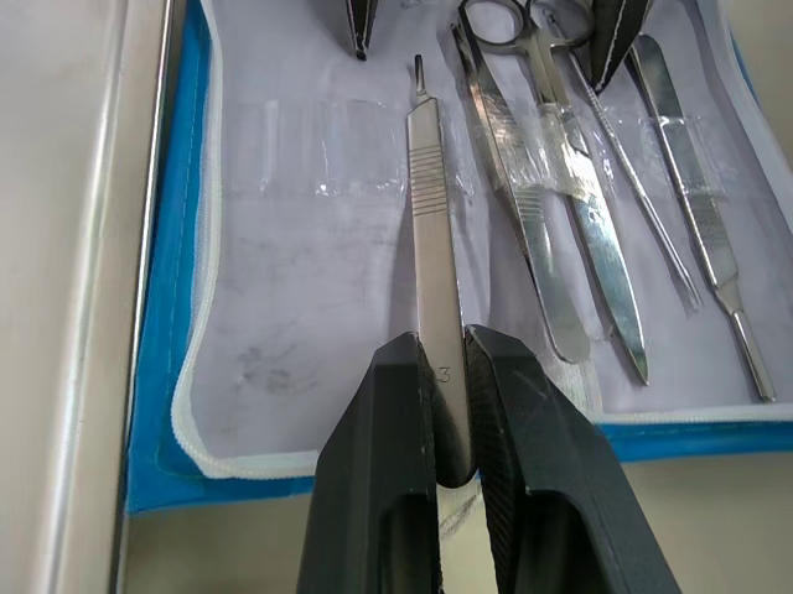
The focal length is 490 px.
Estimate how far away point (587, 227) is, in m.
0.13
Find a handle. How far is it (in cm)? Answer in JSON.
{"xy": [739, 318], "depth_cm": 11.9}
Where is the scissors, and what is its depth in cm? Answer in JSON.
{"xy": [533, 43], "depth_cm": 15.0}
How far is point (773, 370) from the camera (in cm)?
11.6
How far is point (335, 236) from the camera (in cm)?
12.5
